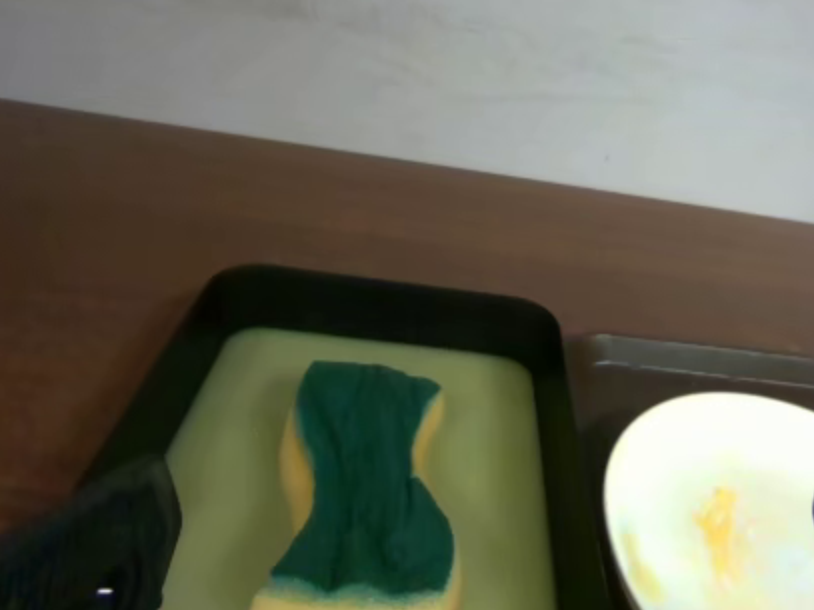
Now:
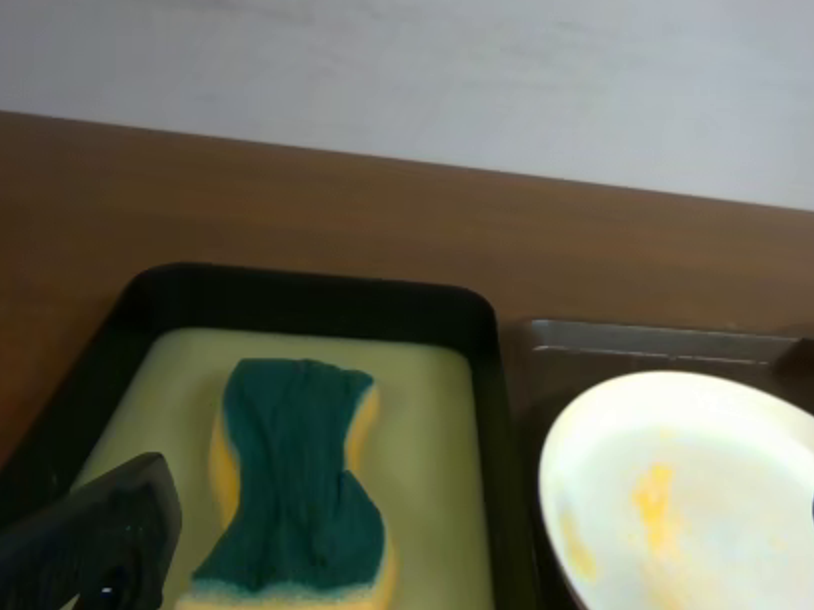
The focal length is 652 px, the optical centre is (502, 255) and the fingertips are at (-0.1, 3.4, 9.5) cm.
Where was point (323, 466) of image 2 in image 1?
[394, 471]
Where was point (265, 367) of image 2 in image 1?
[335, 370]
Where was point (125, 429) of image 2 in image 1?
[200, 424]
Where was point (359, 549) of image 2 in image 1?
[429, 556]
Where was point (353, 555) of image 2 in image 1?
[423, 561]
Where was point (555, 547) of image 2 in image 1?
[620, 564]
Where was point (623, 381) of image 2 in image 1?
[685, 400]
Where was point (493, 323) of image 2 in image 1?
[557, 335]
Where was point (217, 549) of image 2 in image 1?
[293, 547]
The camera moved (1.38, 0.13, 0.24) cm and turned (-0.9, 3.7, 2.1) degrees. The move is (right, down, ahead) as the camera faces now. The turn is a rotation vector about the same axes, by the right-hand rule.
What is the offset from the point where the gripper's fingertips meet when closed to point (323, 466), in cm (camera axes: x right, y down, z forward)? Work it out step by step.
Match in image 1: (394, 471)
Lens distortion: small
Corrected for the turn = (394, 471) rotated by (0.9, -3.7, -2.1) degrees = (359, 467)
Disparity in x = 359 − 323 = 36 px
Pixels from centre = 359 − 502 = -143 px
Depth = (focal length × move right − pixels from centre × move ahead) ÷ disparity = (652 × 1.38 − (-143) × 0.24) ÷ 36 = (899.76 − (-34.32)) ÷ 36 = 934.08 ÷ 36 = 25.9 cm
Right of the camera = (x − centre x) × depth ÷ focal length = (323 − 502) × 25.9 ÷ 652 = -7.1 cm
Down from the camera = (y − centre y) × depth ÷ focal length = (466 − 255) × 25.9 ÷ 652 = 8.4 cm
Offset = (right, down, depth) − fingertips = (-7.1, 8.4, 25.9) − (-0.1, 3.4, 9.5) = (-7.0, 5.0, 16.4) cm
Would the fingertips close on that exact spot? no
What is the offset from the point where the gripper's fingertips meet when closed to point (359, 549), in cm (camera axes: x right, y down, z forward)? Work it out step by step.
Match in image 1: (429, 556)
Lens distortion: small
Corrected for the turn = (429, 556) rotated by (0.9, -3.7, -2.1) degrees = (398, 549)
Disparity in x = 398 − 359 = 39 px
Pixels from centre = 398 − 502 = -104 px
Depth = (focal length × move right − pixels from centre × move ahead) ÷ disparity = (652 × 1.38 − (-104) × 0.24) ÷ 39 = (899.76 − (-24.96)) ÷ 39 = 924.72 ÷ 39 = 23.7 cm
Right of the camera = (x − centre x) × depth ÷ focal length = (359 − 502) × 23.7 ÷ 652 = -5.2 cm
Down from the camera = (y − centre y) × depth ÷ focal length = (549 − 255) × 23.7 ÷ 652 = 10.7 cm
Offset = (right, down, depth) − fingertips = (-5.2, 10.7, 23.7) − (-0.1, 3.4, 9.5) = (-5.1, 7.3, 14.2) cm
Would the fingertips close on that exact spot? no
